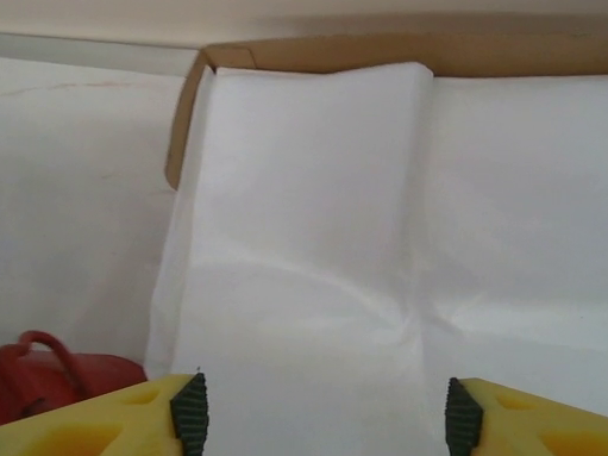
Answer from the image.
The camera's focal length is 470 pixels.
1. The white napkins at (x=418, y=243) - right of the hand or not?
yes
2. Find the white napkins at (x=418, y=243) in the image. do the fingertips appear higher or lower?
lower
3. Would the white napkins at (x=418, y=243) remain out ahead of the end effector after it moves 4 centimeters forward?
yes
